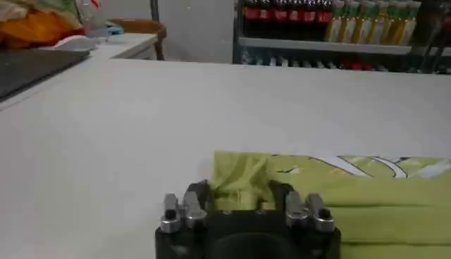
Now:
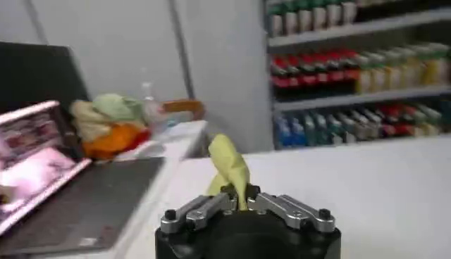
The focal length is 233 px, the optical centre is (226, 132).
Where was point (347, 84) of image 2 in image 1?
[318, 30]
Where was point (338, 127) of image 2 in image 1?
hidden
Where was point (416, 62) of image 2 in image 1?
[388, 17]
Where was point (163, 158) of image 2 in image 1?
[88, 53]
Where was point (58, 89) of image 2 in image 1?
out of view
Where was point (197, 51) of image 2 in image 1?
out of view
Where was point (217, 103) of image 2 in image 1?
[183, 33]
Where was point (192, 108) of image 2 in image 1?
[153, 31]
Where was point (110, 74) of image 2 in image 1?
out of view
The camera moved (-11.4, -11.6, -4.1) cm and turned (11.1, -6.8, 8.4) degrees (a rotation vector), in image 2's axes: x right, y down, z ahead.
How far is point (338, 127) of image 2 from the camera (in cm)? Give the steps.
Same point in image 1: hidden, so can't triangulate
Estimated depth ≈ 134.6 cm
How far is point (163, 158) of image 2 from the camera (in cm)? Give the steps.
Same point in image 1: (88, 53)
Lens distortion: small
Corrected for the turn = (88, 53) rotated by (-11.1, 6.8, -8.4) degrees = (121, 121)
Shift in x = 121 − 163 = -42 px
Pixels from centre = 121 − 226 = -105 px
Depth = (focal length × move right − pixels from centre × move ahead) / shift = (233 × (-11.4) − (-105) × (-4.1)) / (-42) = (-2656.2 − 430.5) / (-42) = -3086.7 / (-42) = 73.5 cm
